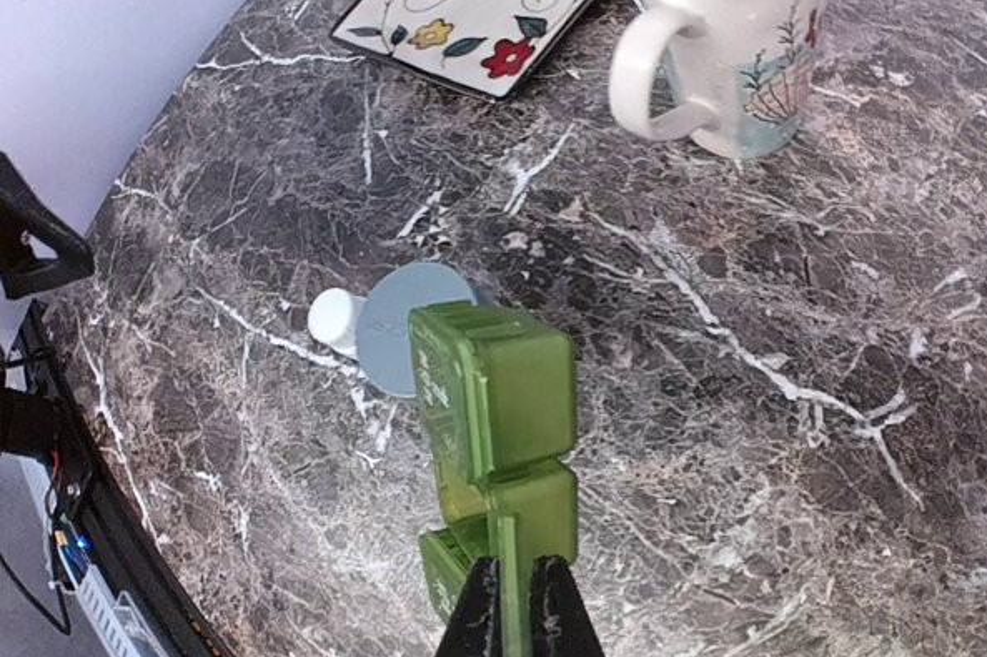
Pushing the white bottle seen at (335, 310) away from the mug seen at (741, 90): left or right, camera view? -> Left
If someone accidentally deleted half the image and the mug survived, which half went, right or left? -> Left
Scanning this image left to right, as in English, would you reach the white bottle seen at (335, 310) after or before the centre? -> Before
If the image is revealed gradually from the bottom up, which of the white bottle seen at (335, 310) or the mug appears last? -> The mug
